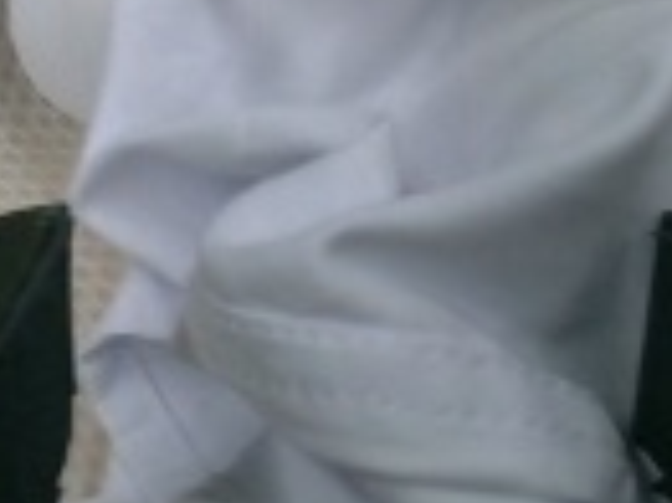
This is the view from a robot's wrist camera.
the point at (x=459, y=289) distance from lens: 0.109 m.
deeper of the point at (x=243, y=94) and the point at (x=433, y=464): The point at (x=243, y=94).
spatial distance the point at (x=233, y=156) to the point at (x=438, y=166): 0.026 m.
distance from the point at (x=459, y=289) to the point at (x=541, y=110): 0.019 m.
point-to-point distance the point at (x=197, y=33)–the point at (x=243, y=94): 0.009 m.
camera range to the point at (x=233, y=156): 0.129 m.
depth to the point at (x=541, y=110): 0.109 m.
